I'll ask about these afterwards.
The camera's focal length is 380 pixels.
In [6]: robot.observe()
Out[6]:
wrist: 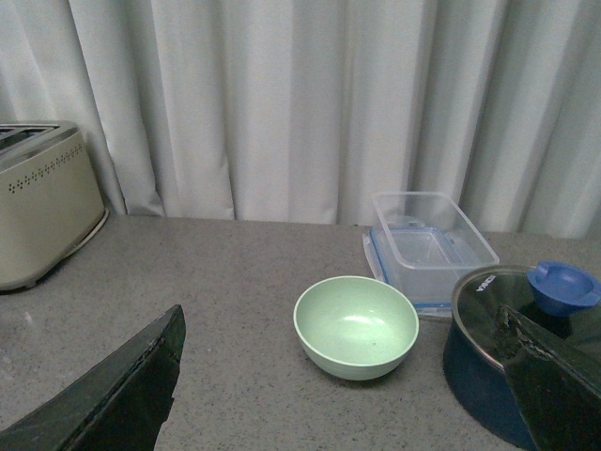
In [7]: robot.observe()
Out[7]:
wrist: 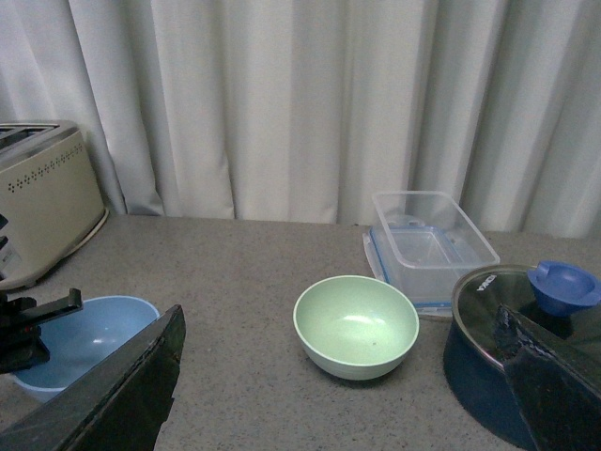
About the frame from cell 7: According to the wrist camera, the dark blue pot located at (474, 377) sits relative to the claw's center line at 0.215 m down.
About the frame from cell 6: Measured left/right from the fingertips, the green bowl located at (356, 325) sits 0.058 m to the right.
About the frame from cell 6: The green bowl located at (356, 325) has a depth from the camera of 0.449 m.
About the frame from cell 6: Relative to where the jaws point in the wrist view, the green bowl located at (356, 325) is 0.255 m down.
